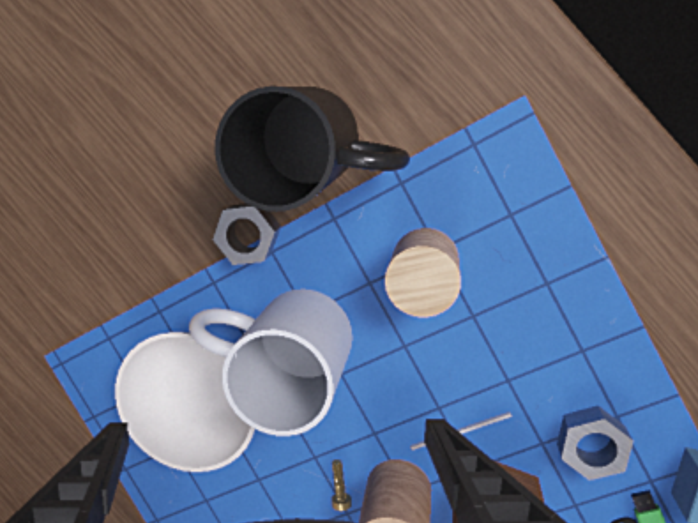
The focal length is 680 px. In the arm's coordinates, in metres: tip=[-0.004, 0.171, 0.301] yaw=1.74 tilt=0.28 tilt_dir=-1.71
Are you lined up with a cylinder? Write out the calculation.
Cylinder: at (423, 272)
Where the gripper would land: (381, 221)
Gap right in the picture ≈ 0.030 m
Gap up in the picture ≈ -0.019 m
Picture right, in the arm's axes = (cos(yaw), sin(yaw)) = (cos(1.74), sin(1.74)) = (-0.168, 0.986)
Picture up, in the arm's axes = (-sin(yaw), cos(yaw)) = (-0.986, -0.168)
Move = gap right × picture right + gap up × picture up = 0.030 × (-0.168, 0.986) + (-0.019) × (-0.986, -0.168) = (0.014, 0.033) m
New position = tip + move = (-0.004, 0.171) + (0.014, 0.033) = (0.010, 0.204) m
Distance to move = √(0.014² + 0.033²) = 0.036 m
Lined up (within 0.02 m)? 0.036 ≥ 0.02, so no
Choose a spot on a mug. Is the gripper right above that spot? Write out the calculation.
Mug: at (294, 145)
Where the gripper would land: (381, 221)
Gap right in the picture ≈ -0.059 m
Gap up in the picture ≈ 0.050 m
Picture right, in the arm's axes = (cos(yaw), sin(yaw)) = (cos(1.74), sin(1.74)) = (-0.168, 0.986)
Picture up, in the arm's axes = (-sin(yaw), cos(yaw)) = (-0.986, -0.168)
Move = gap right × picture right + gap up × picture up = -0.059 × (-0.168, 0.986) + 0.050 × (-0.986, -0.168) = (-0.039, -0.067) m
New position = tip + move = (-0.004, 0.171) + (-0.039, -0.067) = (-0.043, 0.104) m
Distance to move = √((-0.039)² + (-0.067)²) = 0.078 m
Lined up (within 0.02 m)? 0.078 ≥ 0.02, so no
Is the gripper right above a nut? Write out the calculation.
Nut: at (235, 244)
Where the gripper would land: (381, 221)
Gap right in the picture ≈ -0.100 m
Gap up in the picture ≈ -0.019 m
Picture right, in the arm's axes = (cos(yaw), sin(yaw)) = (cos(1.74), sin(1.74)) = (-0.168, 0.986)
Picture up, in the arm's axes = (-sin(yaw), cos(yaw)) = (-0.986, -0.168)
Move = gap right × picture right + gap up × picture up = -0.100 × (-0.168, 0.986) + (-0.019) × (-0.986, -0.168) = (0.036, -0.095) m
New position = tip + move = (-0.004, 0.171) + (0.036, -0.095) = (0.032, 0.076) m
Distance to move = √(0.036² + (-0.095)²) = 0.102 m
Lined up (within 0.02 m)? 0.102 ≥ 0.02, so no
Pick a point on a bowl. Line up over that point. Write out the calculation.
Bowl: at (179, 403)
Where the gripper would land: (381, 221)
Gap right in the picture ≈ -0.149 m
Gap up in the picture ≈ -0.149 m
Picture right, in the arm's axes = (cos(yaw), sin(yaw)) = (cos(1.74), sin(1.74)) = (-0.168, 0.986)
Picture up, in the arm's axes = (-sin(yaw), cos(yaw)) = (-0.986, -0.168)
Move = gap right × picture right + gap up × picture up = -0.149 × (-0.168, 0.986) + (-0.149) × (-0.986, -0.168) = (0.172, -0.122) m
New position = tip + move = (-0.004, 0.171) + (0.172, -0.122) = (0.168, 0.049) m
Distance to move = √(0.172² + (-0.122)²) = 0.211 m
Lined up to begin with (within 0.02 m)? 0.211 ≥ 0.02, so no
